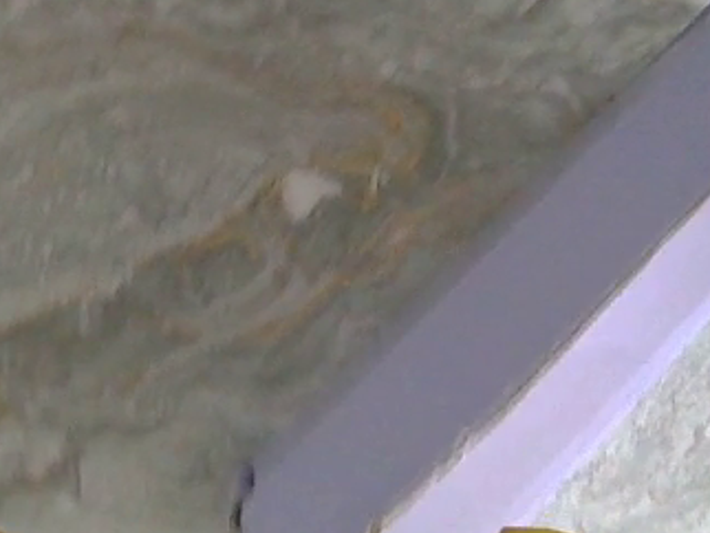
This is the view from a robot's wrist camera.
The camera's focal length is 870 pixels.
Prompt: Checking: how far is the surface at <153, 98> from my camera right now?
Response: 316mm

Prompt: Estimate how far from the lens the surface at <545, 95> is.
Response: 336mm

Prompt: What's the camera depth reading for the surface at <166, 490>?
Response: 293mm

